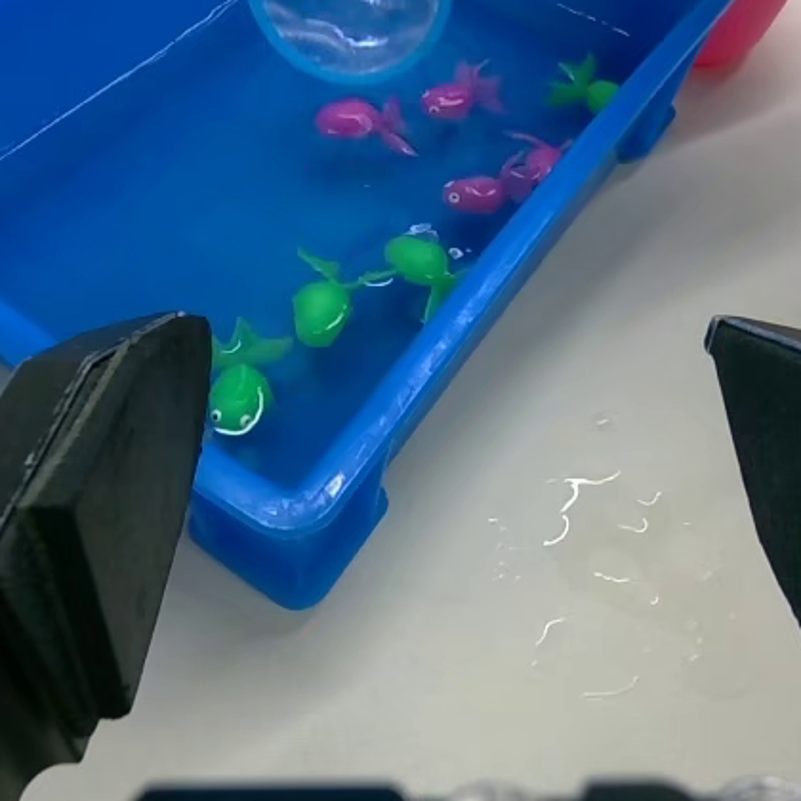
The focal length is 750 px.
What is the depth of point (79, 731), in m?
0.065
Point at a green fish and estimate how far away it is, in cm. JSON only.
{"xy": [586, 90], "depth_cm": 31.8}
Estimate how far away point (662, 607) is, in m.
0.229
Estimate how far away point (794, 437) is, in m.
0.079
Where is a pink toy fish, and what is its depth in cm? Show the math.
Pixel: (349, 119)
Edge pixels: (322, 108), (406, 127)
Apparent size = √((406 − 322)² + (127 − 108)²) = 86 px
True size ≈ 3.3 cm
Distance from the camera = focal length × true size / apparent size = 750 × 3.3 / 86 = 28.8 cm
